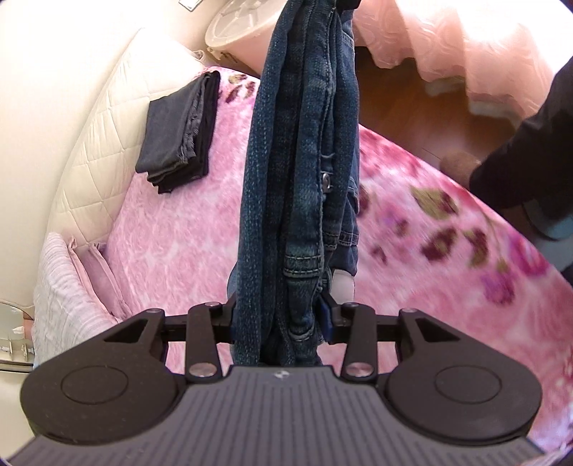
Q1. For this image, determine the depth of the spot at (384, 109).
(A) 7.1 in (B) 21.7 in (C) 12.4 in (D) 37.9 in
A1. D

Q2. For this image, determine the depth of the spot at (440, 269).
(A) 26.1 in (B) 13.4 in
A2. B

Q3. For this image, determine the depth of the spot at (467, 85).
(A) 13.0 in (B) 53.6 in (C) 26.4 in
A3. C

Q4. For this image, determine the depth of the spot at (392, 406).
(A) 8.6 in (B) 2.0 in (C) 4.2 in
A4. B

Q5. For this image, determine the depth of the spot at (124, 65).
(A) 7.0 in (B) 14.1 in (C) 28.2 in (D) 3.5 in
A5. C

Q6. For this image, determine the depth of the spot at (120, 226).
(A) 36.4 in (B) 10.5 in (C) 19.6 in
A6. A

